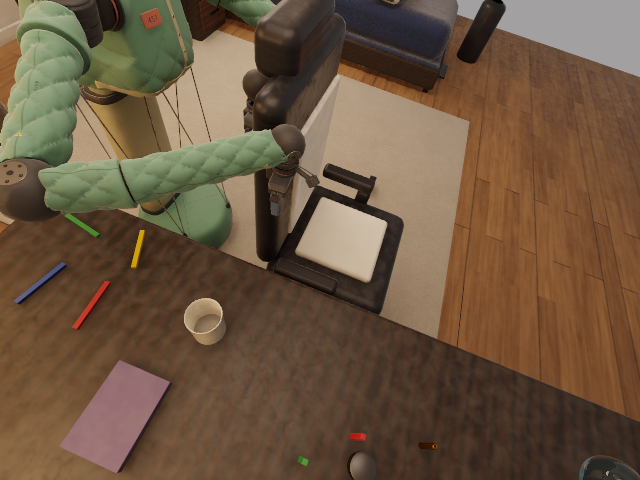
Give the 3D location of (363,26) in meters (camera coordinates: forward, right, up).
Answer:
(3.046, 0.416, 2.043)

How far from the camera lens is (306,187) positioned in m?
1.25

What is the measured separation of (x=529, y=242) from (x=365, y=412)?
7.093ft

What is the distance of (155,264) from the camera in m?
1.09

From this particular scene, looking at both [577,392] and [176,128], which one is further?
[176,128]

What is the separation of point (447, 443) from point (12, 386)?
1.23 m

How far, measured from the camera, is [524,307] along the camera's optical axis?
7.013ft

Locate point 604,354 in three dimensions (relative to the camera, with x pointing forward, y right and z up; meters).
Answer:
(2.046, 1.829, -0.736)

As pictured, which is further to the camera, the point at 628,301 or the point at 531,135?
the point at 531,135

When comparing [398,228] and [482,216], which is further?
[482,216]

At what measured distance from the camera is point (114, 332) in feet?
3.15

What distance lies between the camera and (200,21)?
3.02 m

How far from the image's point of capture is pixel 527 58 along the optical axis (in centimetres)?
412.0

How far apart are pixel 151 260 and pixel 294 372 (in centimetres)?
61.7

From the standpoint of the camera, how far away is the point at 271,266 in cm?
140.4

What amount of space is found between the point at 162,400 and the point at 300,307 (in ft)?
1.56

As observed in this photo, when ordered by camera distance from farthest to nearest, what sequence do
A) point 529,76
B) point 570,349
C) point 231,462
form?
point 529,76
point 570,349
point 231,462

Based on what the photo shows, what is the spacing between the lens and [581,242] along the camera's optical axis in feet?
8.32

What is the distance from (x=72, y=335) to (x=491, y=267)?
2.37 metres

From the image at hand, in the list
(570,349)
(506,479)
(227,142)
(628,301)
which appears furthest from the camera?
(628,301)

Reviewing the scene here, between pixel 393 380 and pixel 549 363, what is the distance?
153.7 centimetres

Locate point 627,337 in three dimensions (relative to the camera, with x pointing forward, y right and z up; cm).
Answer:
(213.9, 206.7, -65.5)

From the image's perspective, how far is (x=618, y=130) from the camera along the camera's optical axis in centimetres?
352.9
